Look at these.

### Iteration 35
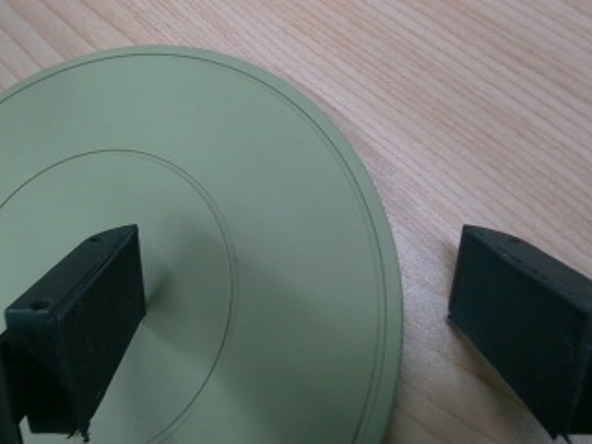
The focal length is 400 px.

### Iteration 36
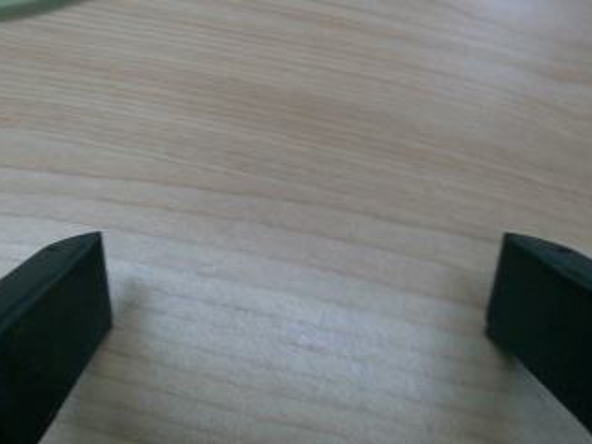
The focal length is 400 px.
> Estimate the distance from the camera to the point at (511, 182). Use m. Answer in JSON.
{"result_m": 0.122}
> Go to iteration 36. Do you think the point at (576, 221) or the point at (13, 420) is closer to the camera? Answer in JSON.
{"result": "point at (13, 420)"}
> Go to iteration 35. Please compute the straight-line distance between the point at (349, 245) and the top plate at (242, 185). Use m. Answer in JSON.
{"result_m": 0.032}
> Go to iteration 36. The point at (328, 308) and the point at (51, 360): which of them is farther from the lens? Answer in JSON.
{"result": "point at (328, 308)"}
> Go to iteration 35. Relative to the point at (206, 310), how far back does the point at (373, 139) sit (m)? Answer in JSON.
{"result_m": 0.021}
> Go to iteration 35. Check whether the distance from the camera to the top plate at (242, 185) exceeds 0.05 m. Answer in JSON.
{"result": true}
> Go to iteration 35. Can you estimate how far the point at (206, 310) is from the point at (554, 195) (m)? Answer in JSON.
{"result_m": 0.096}
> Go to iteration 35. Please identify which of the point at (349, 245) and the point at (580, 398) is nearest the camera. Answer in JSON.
{"result": "point at (580, 398)"}
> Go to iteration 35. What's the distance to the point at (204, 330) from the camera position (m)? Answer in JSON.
{"result_m": 0.100}
